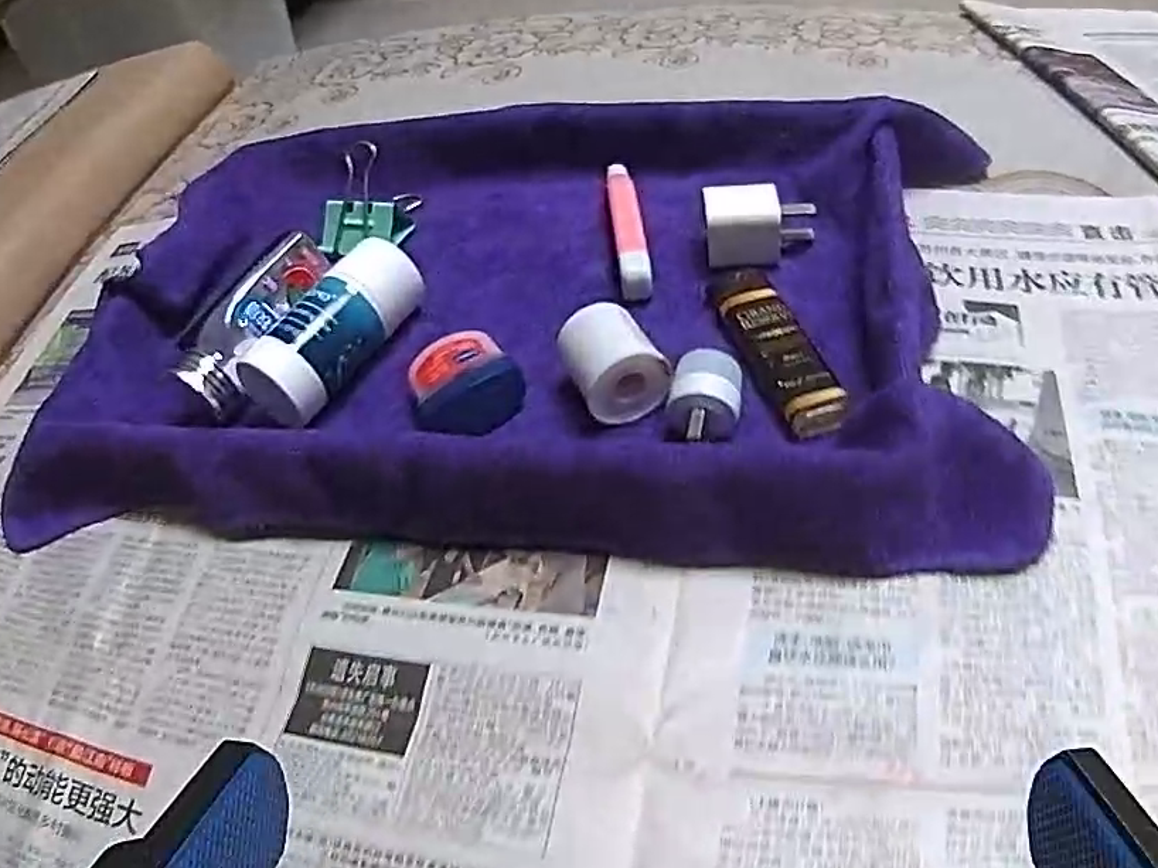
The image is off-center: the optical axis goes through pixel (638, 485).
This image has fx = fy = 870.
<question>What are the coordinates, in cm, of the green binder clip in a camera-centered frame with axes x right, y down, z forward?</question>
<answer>(-13.6, -12.9, 36.1)</answer>
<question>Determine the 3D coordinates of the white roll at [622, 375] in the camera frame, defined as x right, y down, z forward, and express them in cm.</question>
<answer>(-1.1, -4.0, 27.3)</answer>
